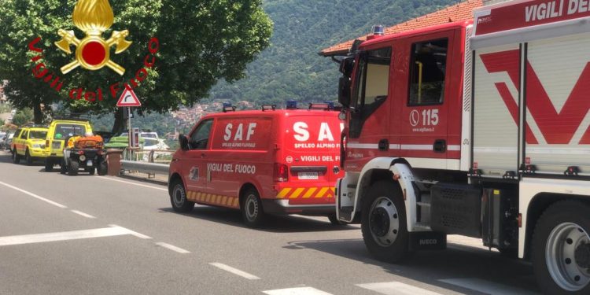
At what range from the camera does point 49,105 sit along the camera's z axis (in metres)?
55.0

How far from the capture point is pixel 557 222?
21.5 feet

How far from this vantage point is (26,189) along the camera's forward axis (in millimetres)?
19797

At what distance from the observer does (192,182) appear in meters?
13.9

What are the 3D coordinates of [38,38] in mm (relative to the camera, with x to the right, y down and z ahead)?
(-12455, -5264, 36469)

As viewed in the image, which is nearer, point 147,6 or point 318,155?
point 318,155

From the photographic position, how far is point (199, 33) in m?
38.8

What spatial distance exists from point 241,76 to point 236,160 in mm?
30335

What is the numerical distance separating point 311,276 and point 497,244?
1947mm

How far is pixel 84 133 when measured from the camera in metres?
30.9

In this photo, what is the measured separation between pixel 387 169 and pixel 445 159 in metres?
0.93

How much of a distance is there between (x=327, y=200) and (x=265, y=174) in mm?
1064

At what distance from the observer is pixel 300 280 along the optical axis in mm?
7652

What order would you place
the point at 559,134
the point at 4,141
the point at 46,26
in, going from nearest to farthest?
the point at 559,134, the point at 46,26, the point at 4,141

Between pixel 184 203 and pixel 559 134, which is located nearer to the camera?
pixel 559 134

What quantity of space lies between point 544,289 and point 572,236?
56 centimetres

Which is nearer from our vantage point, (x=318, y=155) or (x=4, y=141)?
(x=318, y=155)

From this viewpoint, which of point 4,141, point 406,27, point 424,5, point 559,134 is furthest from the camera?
point 424,5

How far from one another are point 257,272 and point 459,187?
2321mm

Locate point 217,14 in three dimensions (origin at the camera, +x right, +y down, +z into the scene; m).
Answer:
(-3.97, -6.82, 38.56)

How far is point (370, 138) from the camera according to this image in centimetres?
913

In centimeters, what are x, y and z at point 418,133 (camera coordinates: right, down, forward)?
(138, -16, 835)

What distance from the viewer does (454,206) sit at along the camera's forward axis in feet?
25.4
